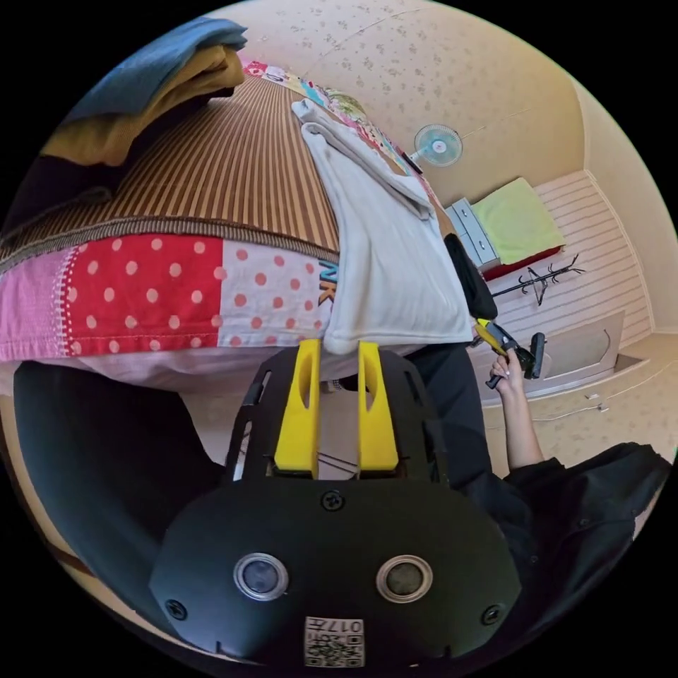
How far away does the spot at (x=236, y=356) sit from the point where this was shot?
The depth is 7 in.

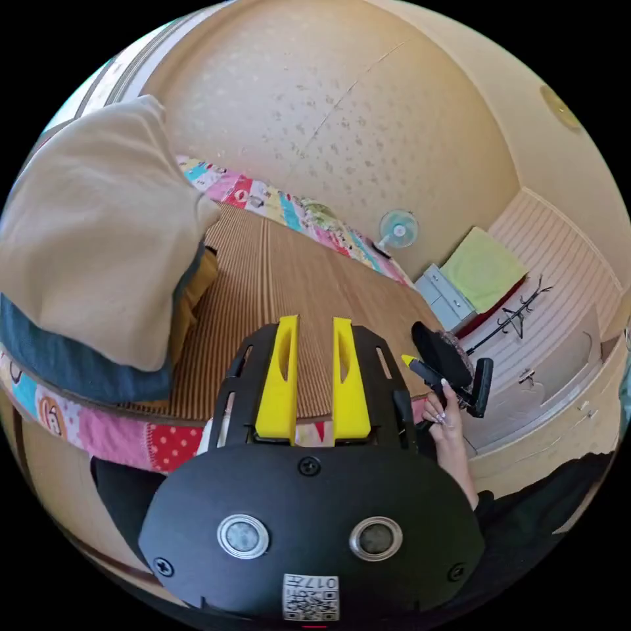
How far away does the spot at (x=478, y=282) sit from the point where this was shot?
The depth is 77 in.

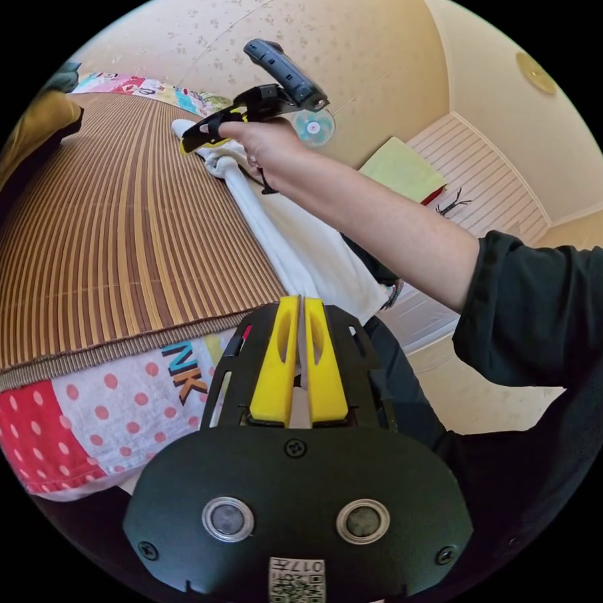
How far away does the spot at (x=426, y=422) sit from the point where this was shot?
The depth is 14 in.

